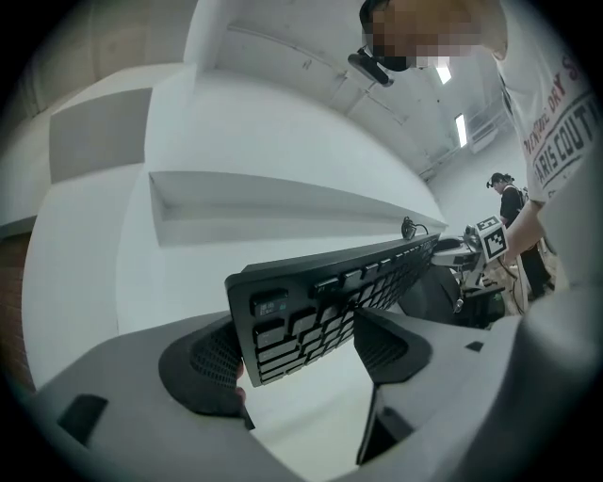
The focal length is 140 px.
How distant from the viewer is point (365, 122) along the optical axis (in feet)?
5.788

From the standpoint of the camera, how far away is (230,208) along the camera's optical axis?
0.487m

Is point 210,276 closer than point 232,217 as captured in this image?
Yes

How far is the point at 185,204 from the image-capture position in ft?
1.333

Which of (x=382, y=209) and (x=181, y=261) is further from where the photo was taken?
(x=382, y=209)

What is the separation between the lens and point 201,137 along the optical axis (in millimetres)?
354

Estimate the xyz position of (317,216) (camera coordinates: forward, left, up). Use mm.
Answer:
(692, -77, 118)

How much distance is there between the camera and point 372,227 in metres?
0.908

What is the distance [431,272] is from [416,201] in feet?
3.128

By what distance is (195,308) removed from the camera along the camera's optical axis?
31.8cm

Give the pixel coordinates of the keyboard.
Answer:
(320, 302)

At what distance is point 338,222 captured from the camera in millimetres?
748

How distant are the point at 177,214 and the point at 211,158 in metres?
0.219

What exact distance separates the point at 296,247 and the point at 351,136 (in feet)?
4.246

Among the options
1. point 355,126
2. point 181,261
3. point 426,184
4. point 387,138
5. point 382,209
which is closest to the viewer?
point 181,261

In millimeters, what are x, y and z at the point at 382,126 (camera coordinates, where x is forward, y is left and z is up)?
(1850, -1355, 1934)

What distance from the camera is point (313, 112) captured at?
98.0 cm

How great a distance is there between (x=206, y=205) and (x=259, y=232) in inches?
8.59
